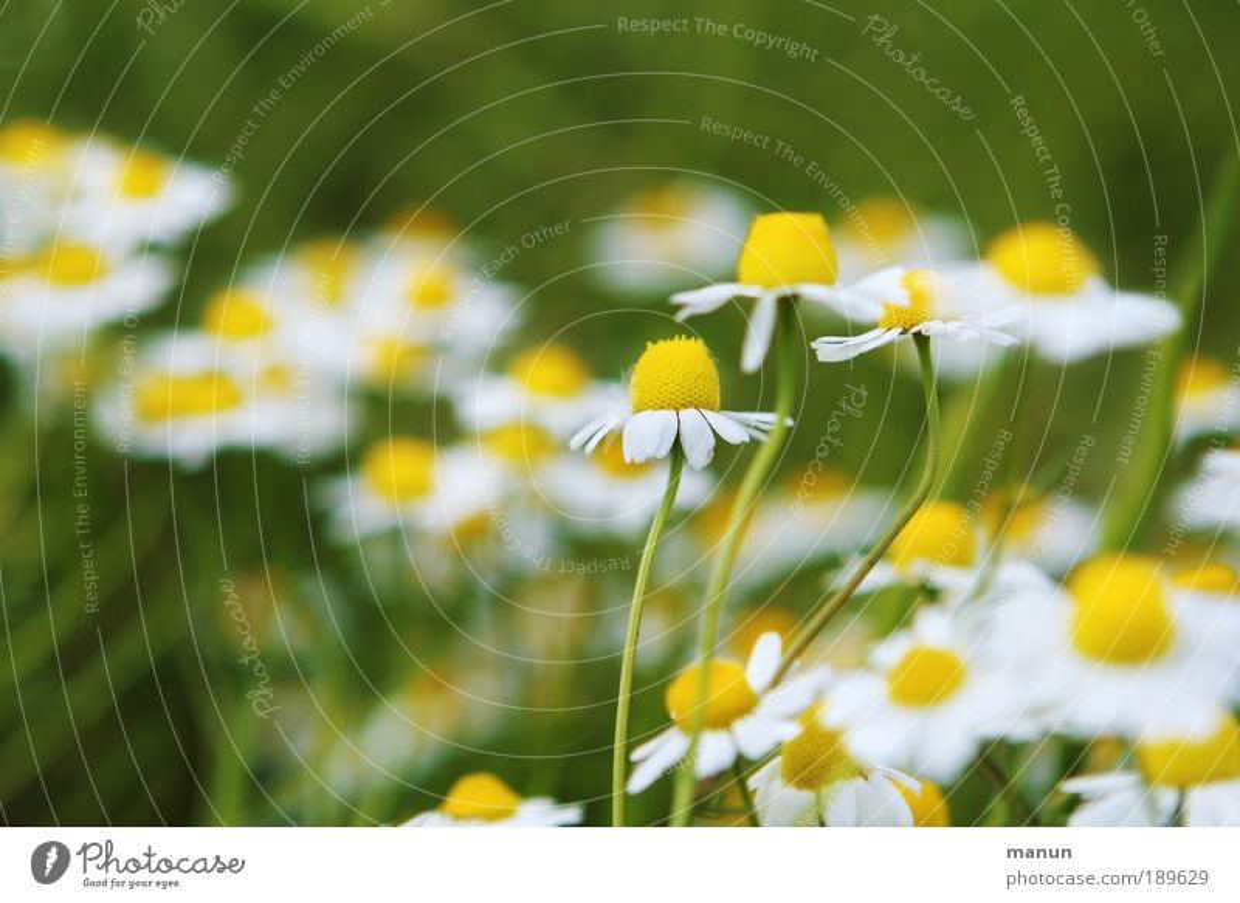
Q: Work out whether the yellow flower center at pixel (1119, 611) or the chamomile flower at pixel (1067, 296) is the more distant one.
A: chamomile flower
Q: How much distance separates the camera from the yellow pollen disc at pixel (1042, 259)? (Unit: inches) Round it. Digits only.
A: 6
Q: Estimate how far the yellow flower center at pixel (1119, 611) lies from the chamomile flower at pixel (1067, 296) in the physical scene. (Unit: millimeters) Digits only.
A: 34
